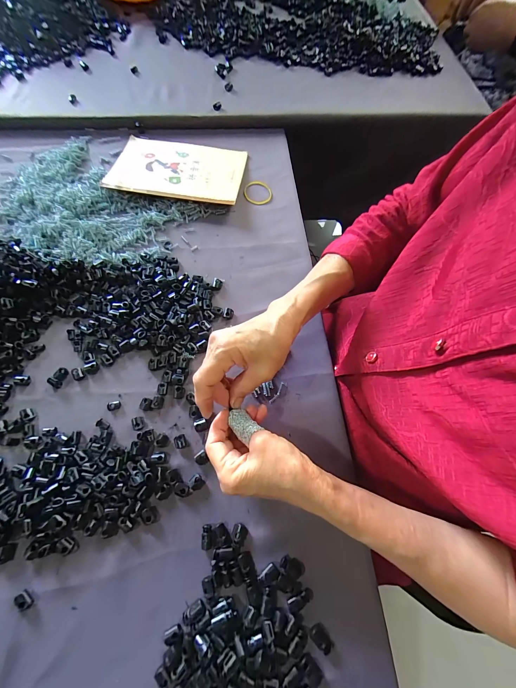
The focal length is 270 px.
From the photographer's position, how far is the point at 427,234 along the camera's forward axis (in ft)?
0.80

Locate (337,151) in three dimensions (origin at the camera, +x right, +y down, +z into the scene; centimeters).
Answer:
(15.8, -38.2, 53.4)

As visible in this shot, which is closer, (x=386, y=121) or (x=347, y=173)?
(x=386, y=121)

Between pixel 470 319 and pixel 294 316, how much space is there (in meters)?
0.14

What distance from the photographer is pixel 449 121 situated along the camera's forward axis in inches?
21.20

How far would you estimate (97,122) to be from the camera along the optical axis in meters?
0.49

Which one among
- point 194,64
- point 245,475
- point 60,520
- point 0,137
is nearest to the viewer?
point 245,475

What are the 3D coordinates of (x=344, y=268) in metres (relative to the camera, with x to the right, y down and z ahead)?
(0.097, -0.084, 0.298)

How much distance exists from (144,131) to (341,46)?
0.46 meters

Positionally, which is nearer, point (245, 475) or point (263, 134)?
point (245, 475)

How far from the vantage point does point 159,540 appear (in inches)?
10.67

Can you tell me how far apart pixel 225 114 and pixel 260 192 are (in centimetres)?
18.6

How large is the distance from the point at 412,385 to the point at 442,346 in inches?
1.98

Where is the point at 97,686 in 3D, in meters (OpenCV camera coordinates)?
(-0.139, 0.298, 0.234)

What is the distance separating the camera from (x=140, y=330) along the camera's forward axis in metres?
0.34

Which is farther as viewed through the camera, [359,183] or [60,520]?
[359,183]

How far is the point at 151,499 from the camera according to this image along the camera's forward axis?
0.930 ft

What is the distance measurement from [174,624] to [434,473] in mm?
269

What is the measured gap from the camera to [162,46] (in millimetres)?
579

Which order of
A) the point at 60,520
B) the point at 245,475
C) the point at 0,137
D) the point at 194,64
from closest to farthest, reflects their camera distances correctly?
the point at 245,475
the point at 60,520
the point at 0,137
the point at 194,64

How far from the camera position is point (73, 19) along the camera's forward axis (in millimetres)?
560

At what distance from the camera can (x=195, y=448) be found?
30.3 cm

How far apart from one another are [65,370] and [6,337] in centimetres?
8.5
